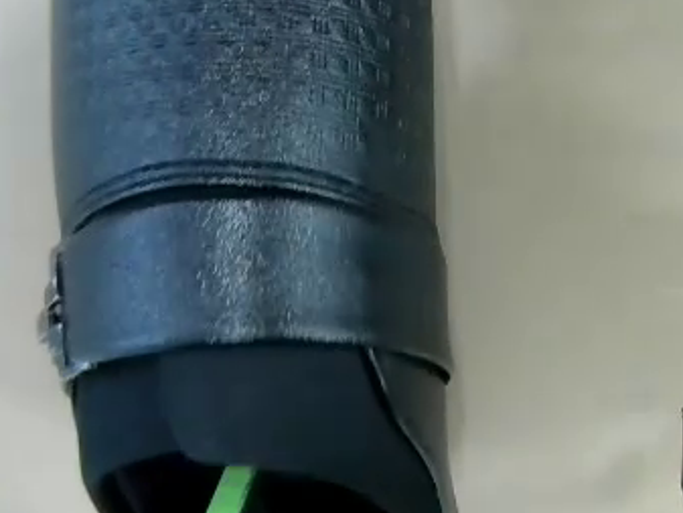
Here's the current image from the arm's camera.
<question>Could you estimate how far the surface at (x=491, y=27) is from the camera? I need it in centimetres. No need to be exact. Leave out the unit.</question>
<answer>17</answer>
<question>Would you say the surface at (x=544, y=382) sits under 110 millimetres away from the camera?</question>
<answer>No</answer>
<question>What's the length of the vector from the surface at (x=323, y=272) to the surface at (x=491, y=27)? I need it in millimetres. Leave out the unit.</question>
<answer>88</answer>
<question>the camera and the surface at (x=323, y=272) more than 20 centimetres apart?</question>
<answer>No</answer>
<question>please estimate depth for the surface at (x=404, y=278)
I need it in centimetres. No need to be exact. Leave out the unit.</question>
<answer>12</answer>
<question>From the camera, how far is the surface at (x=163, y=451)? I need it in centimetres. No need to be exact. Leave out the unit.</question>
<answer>11</answer>
